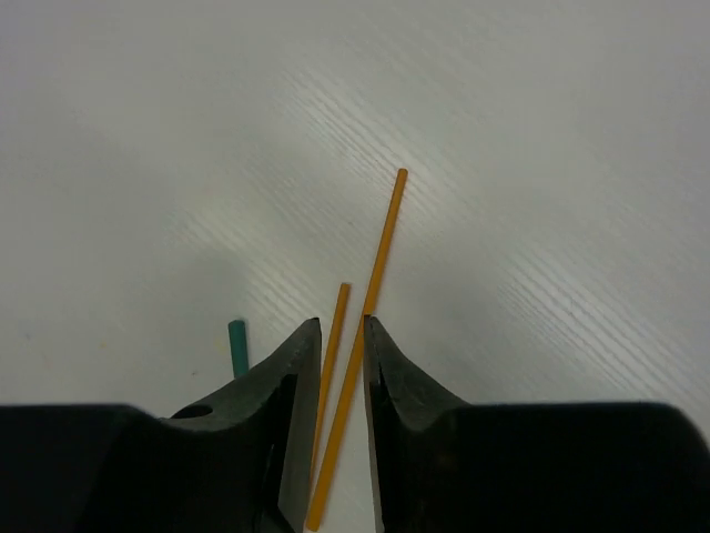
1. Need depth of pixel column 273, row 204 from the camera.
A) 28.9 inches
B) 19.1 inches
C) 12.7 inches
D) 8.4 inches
D
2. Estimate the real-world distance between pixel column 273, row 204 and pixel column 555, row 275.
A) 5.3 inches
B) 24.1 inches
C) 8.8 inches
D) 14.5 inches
A
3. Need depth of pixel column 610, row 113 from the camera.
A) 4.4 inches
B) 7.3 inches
B
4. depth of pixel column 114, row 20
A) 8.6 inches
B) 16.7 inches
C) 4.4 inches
A
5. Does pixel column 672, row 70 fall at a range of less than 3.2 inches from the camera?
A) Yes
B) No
B
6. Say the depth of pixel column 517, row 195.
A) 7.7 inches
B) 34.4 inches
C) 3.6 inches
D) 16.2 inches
A
